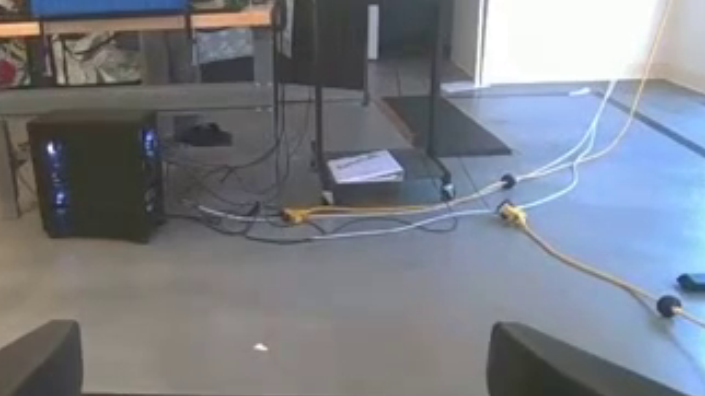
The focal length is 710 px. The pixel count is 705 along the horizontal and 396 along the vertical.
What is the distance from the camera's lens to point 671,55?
5.108 m

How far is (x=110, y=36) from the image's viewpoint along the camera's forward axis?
9.418 feet

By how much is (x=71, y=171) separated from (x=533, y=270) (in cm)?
171.0

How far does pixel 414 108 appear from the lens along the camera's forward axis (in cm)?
426.5

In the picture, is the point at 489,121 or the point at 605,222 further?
the point at 489,121

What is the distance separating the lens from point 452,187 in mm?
3258

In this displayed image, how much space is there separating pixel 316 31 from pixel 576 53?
2.643 metres

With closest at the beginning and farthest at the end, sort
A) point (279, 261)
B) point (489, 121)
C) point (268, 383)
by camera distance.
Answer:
point (268, 383) → point (279, 261) → point (489, 121)

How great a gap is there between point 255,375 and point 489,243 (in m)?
1.163

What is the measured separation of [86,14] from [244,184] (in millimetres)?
998

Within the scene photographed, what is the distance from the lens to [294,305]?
223.6cm

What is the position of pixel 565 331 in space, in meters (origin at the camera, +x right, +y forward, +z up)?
(0.594, 2.156, -0.384)

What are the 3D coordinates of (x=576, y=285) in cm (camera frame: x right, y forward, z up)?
(69.9, 243.1, -28.4)

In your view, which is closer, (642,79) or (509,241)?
(509,241)

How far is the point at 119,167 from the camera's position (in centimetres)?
261.9

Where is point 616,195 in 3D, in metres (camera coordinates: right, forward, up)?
(1.066, 3.203, 0.001)

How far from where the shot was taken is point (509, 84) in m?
5.180

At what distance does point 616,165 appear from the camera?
141.02 inches

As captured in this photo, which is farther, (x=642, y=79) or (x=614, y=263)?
(x=642, y=79)

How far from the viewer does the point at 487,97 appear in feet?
15.953

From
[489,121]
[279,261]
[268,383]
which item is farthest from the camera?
[489,121]

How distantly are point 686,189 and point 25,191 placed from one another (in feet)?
9.385

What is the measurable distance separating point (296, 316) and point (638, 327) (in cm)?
97.6
